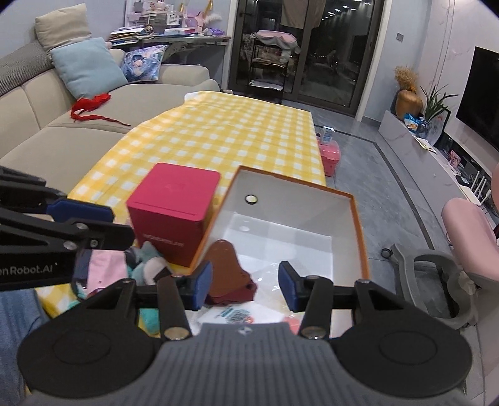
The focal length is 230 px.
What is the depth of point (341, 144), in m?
1.827
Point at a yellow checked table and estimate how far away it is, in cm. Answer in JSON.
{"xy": [234, 131], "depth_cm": 74.4}
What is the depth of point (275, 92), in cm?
238.5
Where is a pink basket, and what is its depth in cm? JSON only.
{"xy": [331, 156], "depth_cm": 128.7}
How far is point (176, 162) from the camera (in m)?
0.579
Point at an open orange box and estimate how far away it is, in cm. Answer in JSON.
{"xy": [359, 219], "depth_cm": 32.9}
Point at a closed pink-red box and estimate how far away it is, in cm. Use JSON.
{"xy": [175, 206], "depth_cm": 29.8}
